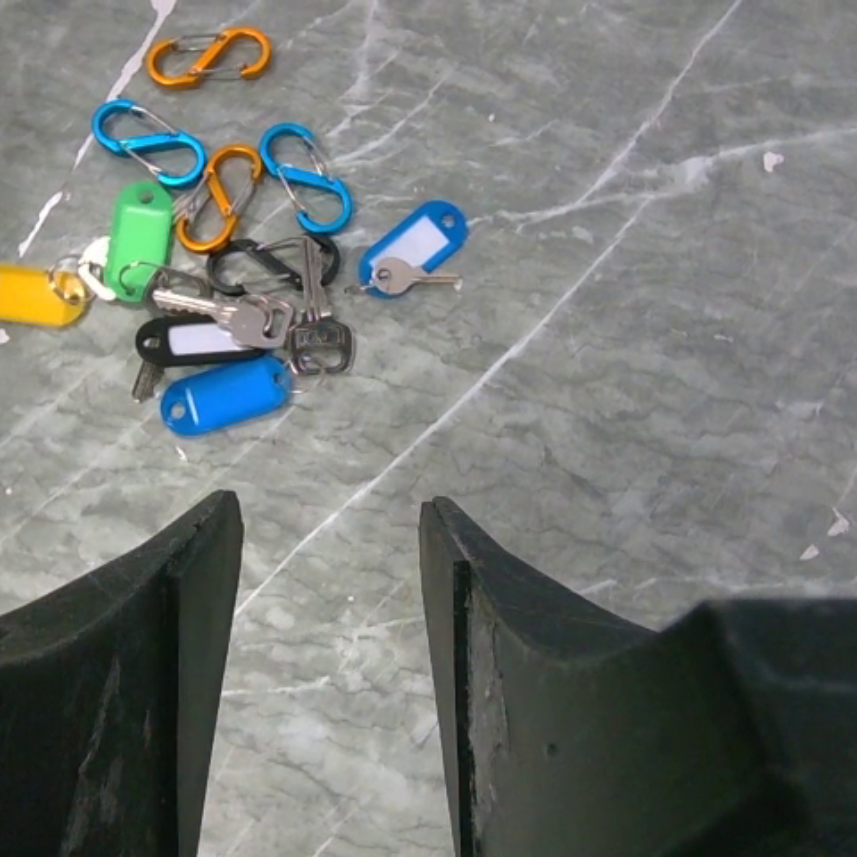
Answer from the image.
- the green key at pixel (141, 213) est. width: 0.9 inches
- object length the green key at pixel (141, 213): 1.9 inches
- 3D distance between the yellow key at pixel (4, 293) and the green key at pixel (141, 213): 2.4 inches
